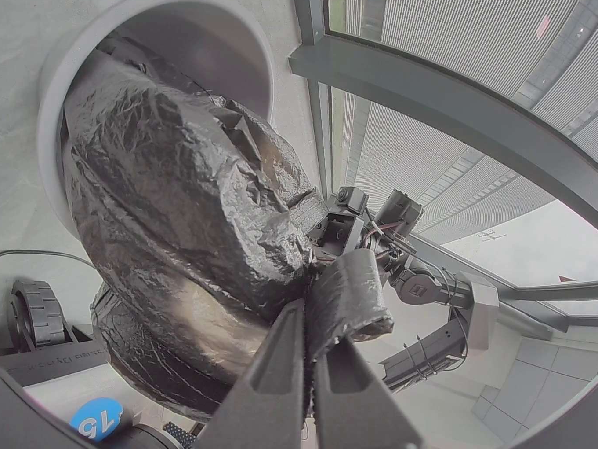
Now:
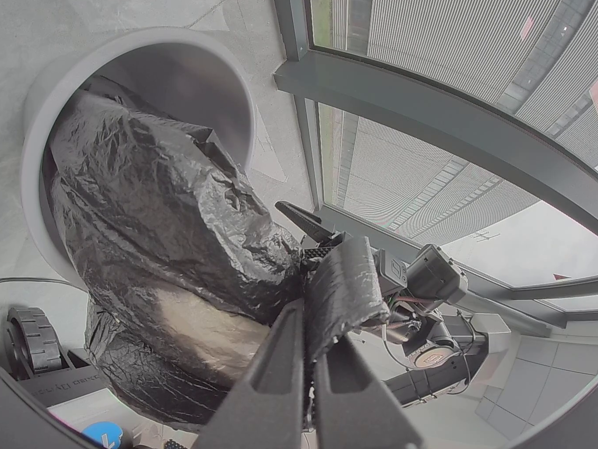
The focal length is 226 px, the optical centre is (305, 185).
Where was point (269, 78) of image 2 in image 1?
[284, 61]
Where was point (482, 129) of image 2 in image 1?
[496, 123]
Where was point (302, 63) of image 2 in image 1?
[318, 47]
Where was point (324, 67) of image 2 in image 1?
[340, 53]
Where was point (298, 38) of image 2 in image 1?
[314, 23]
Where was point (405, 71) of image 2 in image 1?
[421, 61]
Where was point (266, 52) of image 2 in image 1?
[282, 34]
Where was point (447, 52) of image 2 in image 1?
[464, 43]
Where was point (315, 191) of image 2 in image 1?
[324, 180]
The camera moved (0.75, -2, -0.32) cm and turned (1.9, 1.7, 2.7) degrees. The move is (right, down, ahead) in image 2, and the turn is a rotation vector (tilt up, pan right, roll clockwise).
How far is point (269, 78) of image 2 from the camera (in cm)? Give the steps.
Match in image 1: (284, 61)
Lens distortion: too large to triangulate
Depth ≈ 59.8 cm
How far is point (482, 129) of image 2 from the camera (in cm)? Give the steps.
Match in image 1: (496, 123)
Lens distortion: too large to triangulate
Depth ≈ 48.6 cm
